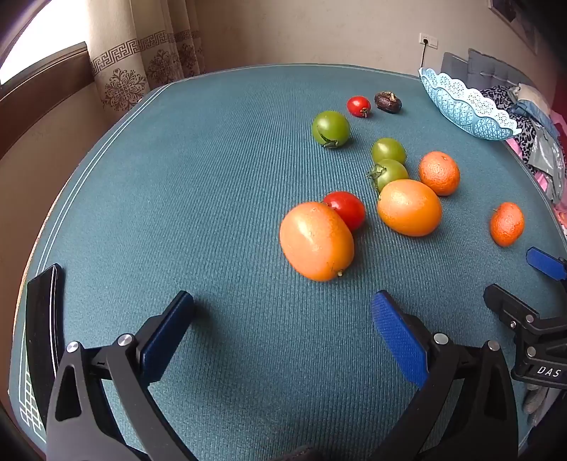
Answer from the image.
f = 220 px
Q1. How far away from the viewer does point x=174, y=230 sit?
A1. 14.2 cm

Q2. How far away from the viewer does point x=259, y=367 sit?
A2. 9.4 cm

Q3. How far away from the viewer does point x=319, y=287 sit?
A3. 11.8 cm

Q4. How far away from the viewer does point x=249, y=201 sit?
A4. 15.5 cm

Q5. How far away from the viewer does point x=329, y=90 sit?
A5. 28.4 cm

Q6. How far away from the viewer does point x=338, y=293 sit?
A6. 11.6 cm

